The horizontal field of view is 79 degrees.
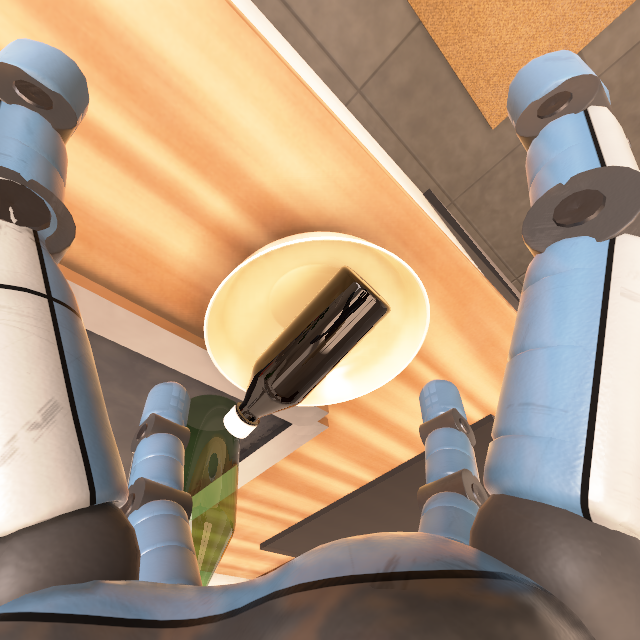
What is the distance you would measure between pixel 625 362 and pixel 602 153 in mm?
40

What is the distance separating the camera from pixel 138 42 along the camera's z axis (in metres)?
0.23

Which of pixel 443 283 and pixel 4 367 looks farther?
pixel 443 283

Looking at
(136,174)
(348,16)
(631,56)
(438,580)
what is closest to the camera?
(438,580)

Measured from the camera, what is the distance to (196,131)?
268 millimetres

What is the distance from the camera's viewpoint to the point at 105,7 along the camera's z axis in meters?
0.22

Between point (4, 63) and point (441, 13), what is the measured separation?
1.20 metres

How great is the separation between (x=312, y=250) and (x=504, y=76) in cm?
109.5

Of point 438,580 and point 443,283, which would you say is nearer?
point 438,580

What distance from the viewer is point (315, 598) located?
0.03 m

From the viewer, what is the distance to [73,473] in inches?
1.71

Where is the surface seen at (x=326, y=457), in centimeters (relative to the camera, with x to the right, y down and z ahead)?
(0.9, 19.9, 56.4)

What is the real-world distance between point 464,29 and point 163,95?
1059 mm

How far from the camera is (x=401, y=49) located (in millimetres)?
1012

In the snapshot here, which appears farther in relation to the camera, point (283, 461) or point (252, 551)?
point (252, 551)

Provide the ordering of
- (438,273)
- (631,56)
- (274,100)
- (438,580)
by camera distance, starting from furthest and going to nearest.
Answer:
(631,56) → (438,273) → (274,100) → (438,580)

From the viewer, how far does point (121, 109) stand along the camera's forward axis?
25.5cm

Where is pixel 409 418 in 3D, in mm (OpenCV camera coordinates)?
(120, 132, 523)

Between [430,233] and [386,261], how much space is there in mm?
51

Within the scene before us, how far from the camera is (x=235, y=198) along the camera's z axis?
0.989ft

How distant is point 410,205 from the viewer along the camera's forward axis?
0.32 m

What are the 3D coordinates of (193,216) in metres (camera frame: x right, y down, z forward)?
(-0.100, -0.082, 0.307)

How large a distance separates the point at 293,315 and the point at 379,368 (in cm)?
10.0
